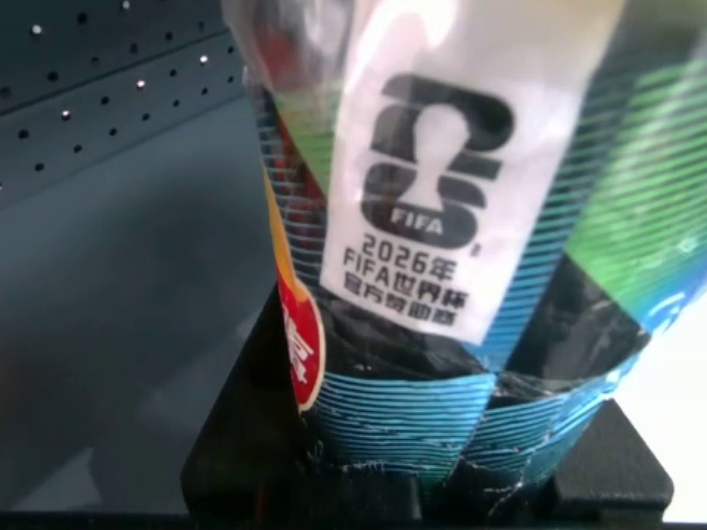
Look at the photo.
In the real scene, the surface at (183, 90) and the surface at (46, 221) are separated by 126 mm, point to point.
The camera is separated from the surface at (102, 248) by 275 mm.
The camera sees the surface at (46, 221) at a depth of 278 mm.
The surface at (118, 270) is at a depth of 269 mm.
From the camera's viewpoint, the closer of the surface at (43, 315) and the surface at (77, 485) is the surface at (77, 485).
